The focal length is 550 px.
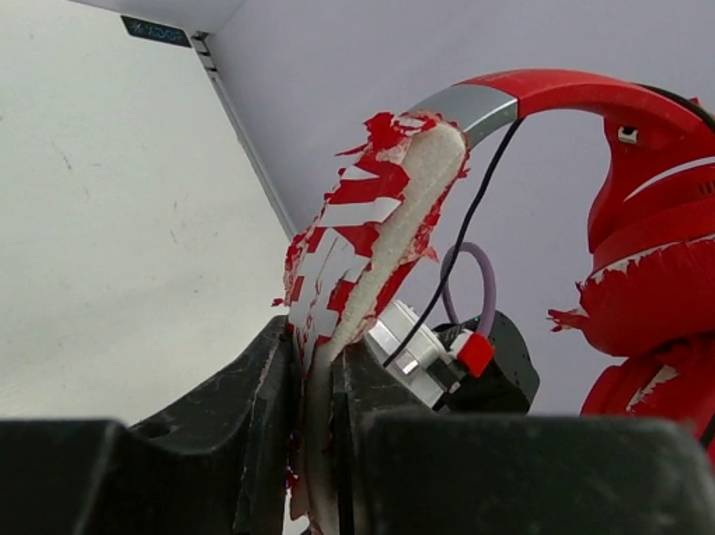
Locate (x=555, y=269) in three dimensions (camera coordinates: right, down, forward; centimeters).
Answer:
(23.8, 0.3, 66.9)

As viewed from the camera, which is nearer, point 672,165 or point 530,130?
point 672,165

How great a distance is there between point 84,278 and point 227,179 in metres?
0.266

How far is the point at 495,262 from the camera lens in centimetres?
70.6

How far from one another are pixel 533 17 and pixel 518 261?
0.283 meters

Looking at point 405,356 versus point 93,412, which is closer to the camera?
point 405,356

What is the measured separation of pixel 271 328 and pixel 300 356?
0.88 inches

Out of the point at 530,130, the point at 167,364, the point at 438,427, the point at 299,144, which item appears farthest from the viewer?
the point at 299,144

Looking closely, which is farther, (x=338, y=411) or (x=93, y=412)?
(x=93, y=412)

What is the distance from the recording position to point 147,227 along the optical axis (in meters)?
0.597

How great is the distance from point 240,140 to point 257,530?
30.17 inches

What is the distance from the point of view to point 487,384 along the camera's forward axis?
36.0 cm

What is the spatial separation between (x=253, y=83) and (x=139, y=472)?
2.863 feet

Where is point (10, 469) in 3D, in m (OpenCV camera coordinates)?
(-0.021, 0.012, 0.032)

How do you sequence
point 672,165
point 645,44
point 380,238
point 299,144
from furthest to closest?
1. point 299,144
2. point 645,44
3. point 672,165
4. point 380,238

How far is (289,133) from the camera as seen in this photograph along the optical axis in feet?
2.716

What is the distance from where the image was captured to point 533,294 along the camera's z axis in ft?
2.260

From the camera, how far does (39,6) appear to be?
0.617 metres

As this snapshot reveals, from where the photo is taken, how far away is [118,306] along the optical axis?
53.0cm

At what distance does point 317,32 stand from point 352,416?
0.784 meters

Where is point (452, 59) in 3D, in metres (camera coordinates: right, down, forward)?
(0.117, -0.258, 0.687)

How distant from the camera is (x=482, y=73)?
671 mm

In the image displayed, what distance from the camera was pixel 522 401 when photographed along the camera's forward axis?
0.367 meters
